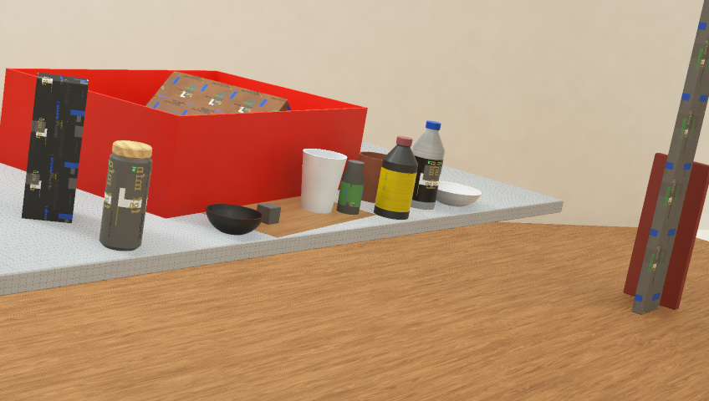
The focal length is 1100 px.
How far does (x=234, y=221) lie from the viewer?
5.667ft

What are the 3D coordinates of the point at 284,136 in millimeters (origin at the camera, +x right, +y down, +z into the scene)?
(-129, -118, 2025)

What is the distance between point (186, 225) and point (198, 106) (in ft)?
1.392

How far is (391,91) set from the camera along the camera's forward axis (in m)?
5.134

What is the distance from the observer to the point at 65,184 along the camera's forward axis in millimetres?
1646

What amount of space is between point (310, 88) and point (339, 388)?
6.934 ft

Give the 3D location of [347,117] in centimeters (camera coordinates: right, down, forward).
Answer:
(-1.4, -16.7, 220.2)

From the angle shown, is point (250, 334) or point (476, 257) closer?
point (250, 334)

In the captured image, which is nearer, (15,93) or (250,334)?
(15,93)

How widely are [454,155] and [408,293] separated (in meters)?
1.448

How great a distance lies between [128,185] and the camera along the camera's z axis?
1540 millimetres

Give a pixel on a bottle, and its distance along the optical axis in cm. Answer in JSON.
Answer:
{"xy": [427, 166], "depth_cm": 218.0}

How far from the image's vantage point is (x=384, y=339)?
3.552 m

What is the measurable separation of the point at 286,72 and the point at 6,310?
1.977 metres

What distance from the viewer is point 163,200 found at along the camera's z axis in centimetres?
178.5

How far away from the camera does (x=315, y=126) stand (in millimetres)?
2108

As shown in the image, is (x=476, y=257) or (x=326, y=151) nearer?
(x=326, y=151)

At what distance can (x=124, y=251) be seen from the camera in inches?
61.74
